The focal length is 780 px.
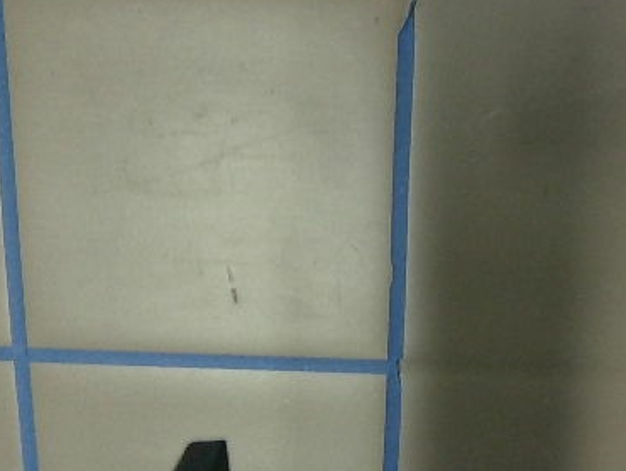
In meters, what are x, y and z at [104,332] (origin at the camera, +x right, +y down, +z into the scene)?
(-0.131, 0.061, 0.515)

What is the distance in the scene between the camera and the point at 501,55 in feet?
1.44

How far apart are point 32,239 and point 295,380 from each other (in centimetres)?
18.5

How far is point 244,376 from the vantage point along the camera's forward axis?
0.51 m

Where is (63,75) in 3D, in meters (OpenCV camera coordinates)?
(-0.147, -0.095, 0.476)

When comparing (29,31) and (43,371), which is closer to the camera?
(29,31)

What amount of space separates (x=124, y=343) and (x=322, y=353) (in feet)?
0.41

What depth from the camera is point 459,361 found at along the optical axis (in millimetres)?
490

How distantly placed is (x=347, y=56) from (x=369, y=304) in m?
0.15

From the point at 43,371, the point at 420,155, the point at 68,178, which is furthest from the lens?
the point at 43,371

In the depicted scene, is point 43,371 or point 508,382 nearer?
point 508,382

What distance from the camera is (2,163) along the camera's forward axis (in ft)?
1.62

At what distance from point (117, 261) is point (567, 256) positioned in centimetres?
27.7

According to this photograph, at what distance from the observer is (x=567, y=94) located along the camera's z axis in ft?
1.45

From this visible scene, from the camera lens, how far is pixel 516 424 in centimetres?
49.5

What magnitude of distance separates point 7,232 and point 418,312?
259mm

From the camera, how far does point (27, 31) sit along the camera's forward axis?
0.47 meters

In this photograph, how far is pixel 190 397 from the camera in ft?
1.70

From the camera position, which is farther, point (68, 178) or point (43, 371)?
point (43, 371)

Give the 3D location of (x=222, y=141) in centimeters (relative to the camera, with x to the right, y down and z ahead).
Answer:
(-5.4, -5.6, 47.4)

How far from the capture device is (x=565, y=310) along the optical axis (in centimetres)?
47.3

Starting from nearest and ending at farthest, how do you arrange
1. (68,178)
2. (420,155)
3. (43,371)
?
(420,155)
(68,178)
(43,371)

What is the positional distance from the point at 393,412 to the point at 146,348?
0.16 m
